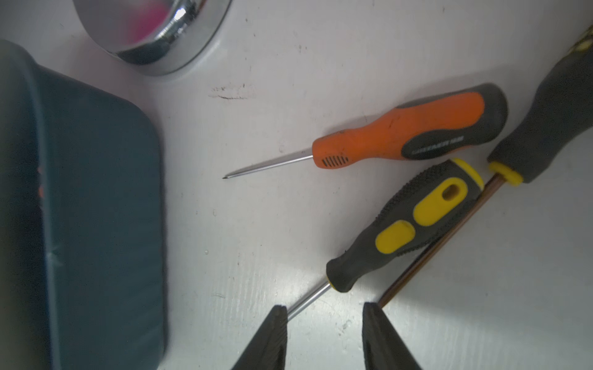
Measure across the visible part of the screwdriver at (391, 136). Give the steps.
Real size ~ 15.5 cm
Opposite edges: (226, 178), (507, 108)
Size in pixels = sqrt((507 - 226)**2 + (178 - 108)**2) = 290 px
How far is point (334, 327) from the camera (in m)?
0.13
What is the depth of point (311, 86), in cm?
12.7
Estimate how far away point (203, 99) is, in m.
0.15
